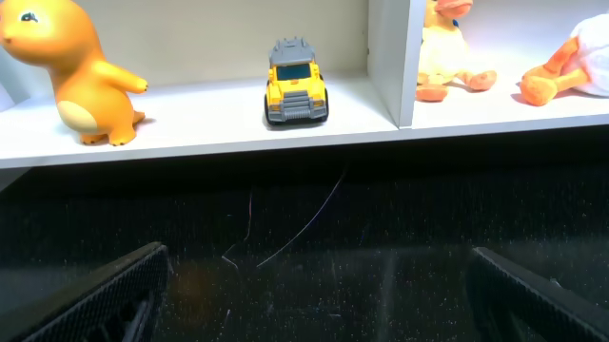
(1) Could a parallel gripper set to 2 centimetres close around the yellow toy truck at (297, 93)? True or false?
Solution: False.
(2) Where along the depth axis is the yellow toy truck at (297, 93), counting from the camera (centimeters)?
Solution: 26.6 centimetres.
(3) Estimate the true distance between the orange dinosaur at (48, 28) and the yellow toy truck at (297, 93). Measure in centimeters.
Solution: 20.8 centimetres.
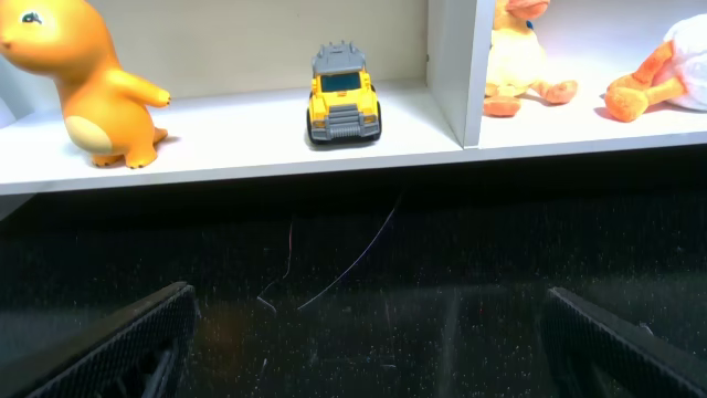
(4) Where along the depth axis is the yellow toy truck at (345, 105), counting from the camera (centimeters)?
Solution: 26.5 centimetres.
